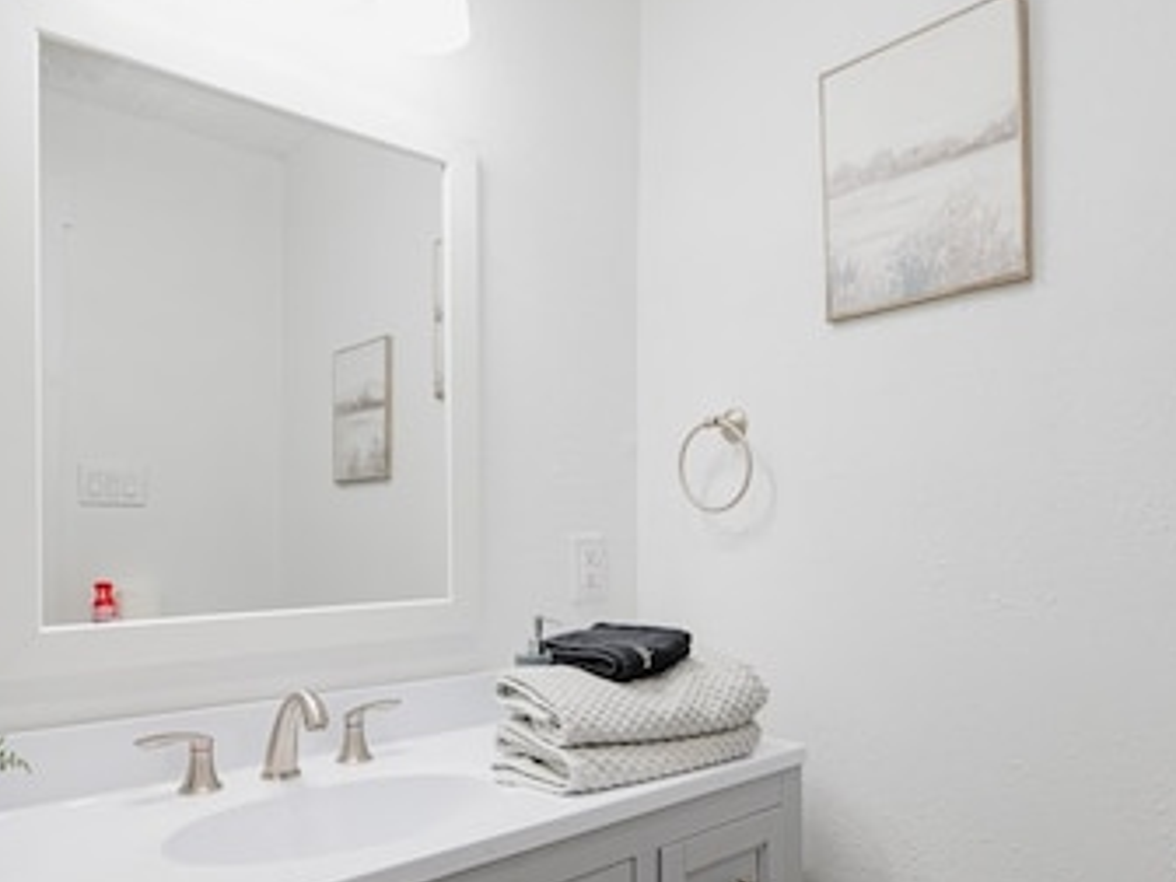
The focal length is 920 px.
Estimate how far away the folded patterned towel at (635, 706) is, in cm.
121.3
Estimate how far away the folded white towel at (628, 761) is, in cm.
117.4
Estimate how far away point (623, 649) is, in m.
1.302
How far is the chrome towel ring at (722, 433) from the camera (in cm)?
161.6
